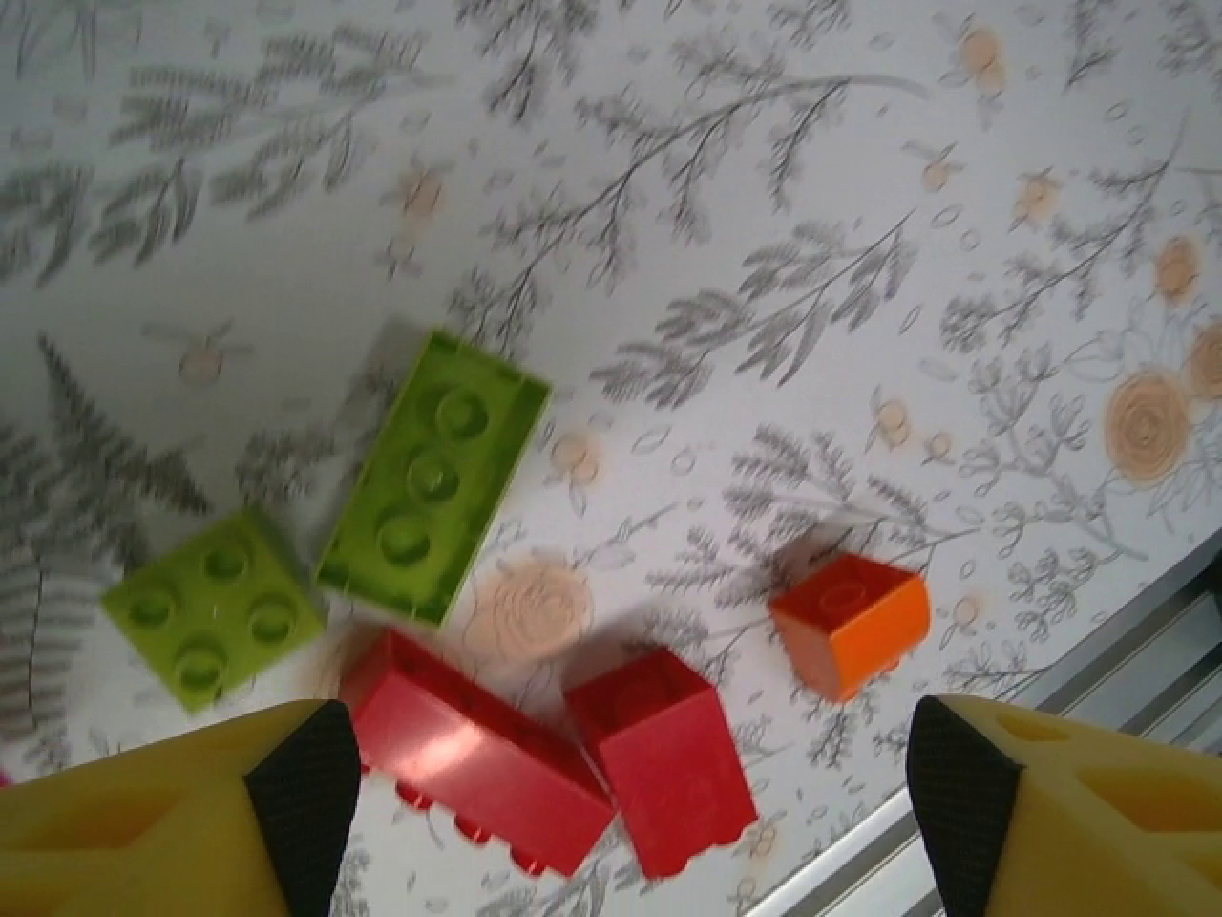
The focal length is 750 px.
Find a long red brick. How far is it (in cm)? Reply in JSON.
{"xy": [478, 749], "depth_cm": 15.9}
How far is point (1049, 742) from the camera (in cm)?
7.4
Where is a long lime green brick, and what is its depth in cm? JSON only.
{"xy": [434, 474], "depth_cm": 17.3}
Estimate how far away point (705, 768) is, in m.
0.176
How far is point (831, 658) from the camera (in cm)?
19.1
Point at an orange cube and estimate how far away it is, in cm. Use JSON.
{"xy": [852, 621], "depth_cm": 18.8}
